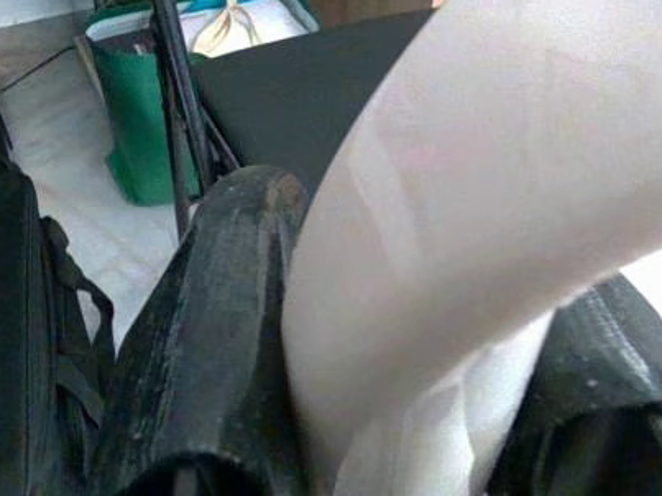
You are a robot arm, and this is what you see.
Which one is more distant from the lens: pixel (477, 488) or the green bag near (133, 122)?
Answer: The green bag near (133, 122) is the more distant one.
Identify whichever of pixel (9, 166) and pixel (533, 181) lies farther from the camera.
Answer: Looks like pixel (9, 166).
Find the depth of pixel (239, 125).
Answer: Pixel (239, 125) sits about 24.6 in away.
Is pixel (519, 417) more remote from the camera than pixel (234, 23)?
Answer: No.
